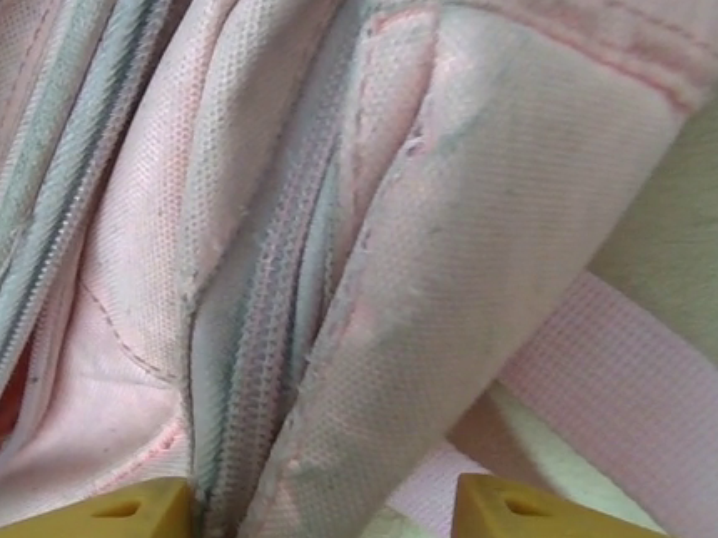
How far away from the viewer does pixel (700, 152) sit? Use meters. 0.112 m.
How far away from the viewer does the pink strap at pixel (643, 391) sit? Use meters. 0.112 m.
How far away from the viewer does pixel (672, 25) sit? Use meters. 0.081 m.
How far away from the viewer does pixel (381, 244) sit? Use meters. 0.081 m.
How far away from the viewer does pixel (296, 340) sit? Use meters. 0.091 m.
